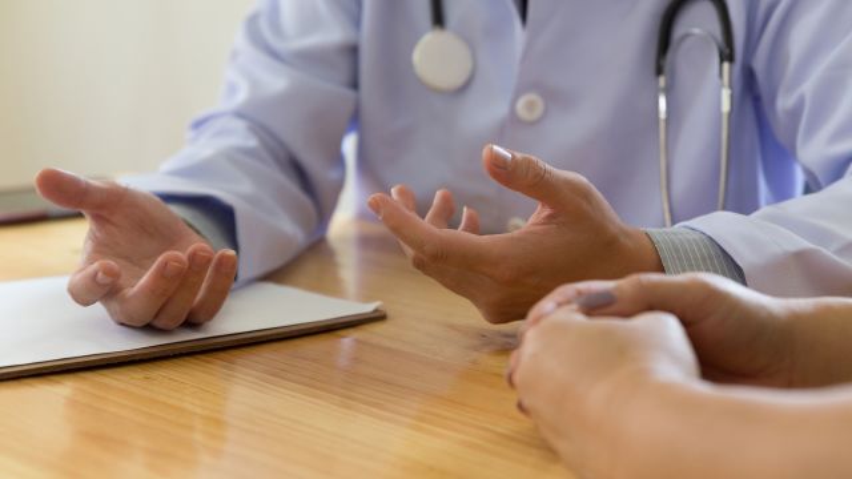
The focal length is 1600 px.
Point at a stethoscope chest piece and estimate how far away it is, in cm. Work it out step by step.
Position in the image: (442, 60)
Edges: (424, 36), (462, 85)
Apparent size = √((462 - 424)² + (85 - 36)²) = 62 px
True size ≈ 4.4 cm
Distance = focal length × true size / apparent size = 1600 × 4.4 / 62 = 113.5 cm
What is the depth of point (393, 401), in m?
0.731
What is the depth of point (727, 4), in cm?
104.1
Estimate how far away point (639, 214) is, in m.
1.095
